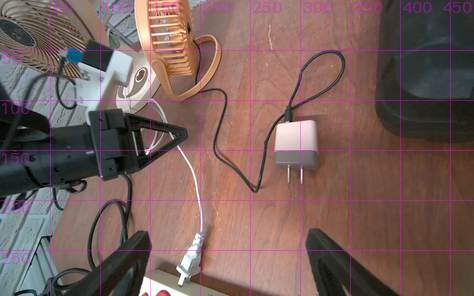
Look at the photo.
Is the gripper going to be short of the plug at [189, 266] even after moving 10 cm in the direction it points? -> Nope
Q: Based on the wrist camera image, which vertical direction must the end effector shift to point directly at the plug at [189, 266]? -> Down
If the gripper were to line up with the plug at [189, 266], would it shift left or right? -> Left
